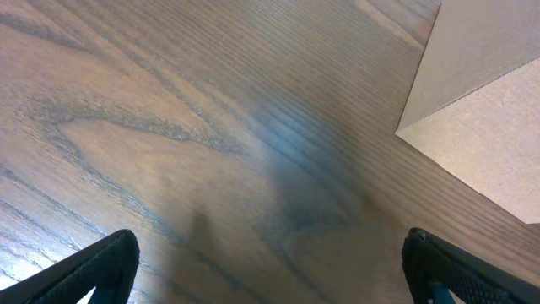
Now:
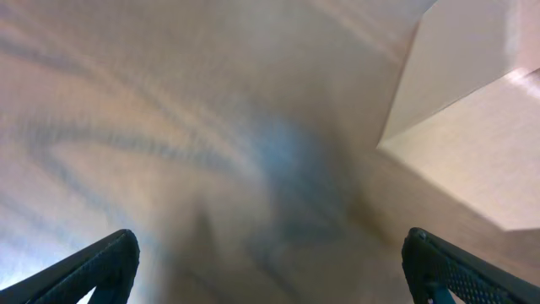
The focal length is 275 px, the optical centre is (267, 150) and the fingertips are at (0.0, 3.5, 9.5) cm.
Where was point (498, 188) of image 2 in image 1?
[522, 179]
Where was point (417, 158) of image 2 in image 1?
[437, 146]
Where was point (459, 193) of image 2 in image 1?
[480, 184]
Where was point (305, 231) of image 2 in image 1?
[316, 220]
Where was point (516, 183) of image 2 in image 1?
out of view
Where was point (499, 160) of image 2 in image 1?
[525, 149]
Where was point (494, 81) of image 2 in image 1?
[531, 61]
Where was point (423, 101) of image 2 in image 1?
[446, 86]
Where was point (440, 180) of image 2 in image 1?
[460, 169]
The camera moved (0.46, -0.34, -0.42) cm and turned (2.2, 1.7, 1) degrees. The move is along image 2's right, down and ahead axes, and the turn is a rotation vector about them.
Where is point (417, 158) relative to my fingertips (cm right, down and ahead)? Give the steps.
Match in image 1: (437, 146)
Lens distortion: small
With the camera's turn undone = (437, 146) rotated by (-2.2, -1.7, -1) degrees = (426, 154)
Disparity in x = 426 − 417 = 9 px, too small to triangulate
Depth ≈ 20.9 cm
Right of the camera = (x − centre x) × depth ÷ focal length = (417 − 267) × 20.9 ÷ 275 = 11.4 cm
Down from the camera = (y − centre y) × depth ÷ focal length = (158 − 150) × 20.9 ÷ 275 = 0.6 cm
From the fingertips = (right, down, depth) − fingertips = (11.4, 0.6, 20.9) − (0.0, 3.5, 9.5) = (11.4, -2.9, 11.4) cm
Between the fingers? no
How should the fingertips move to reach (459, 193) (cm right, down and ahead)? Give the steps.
Match in image 1: (480, 184)
Lens distortion: small
With the camera's turn undone = (480, 184) rotated by (-2.2, -1.7, -1) degrees = (469, 190)
Disparity in x = 469 − 459 = 10 px
Pixels from centre = 469 − 267 = 202 px
Depth = (focal length × move right − pixels from centre × move ahead) ÷ disparity = (275 × 0.46 − 202 × (-0.42)) ÷ 10 = (126.5 − (-84.84)) ÷ 10 = 211.34 ÷ 10 = 21.1 cm
Right of the camera ≈ 14.9 cm
Down from the camera ≈ 3.3 cm
From the fingertips = (right, down, depth) − fingertips = (14.9, 3.3, 21.1) − (0.0, 3.5, 9.5) = (14.9, -0.2, 11.6) cm
Between the fingers? no
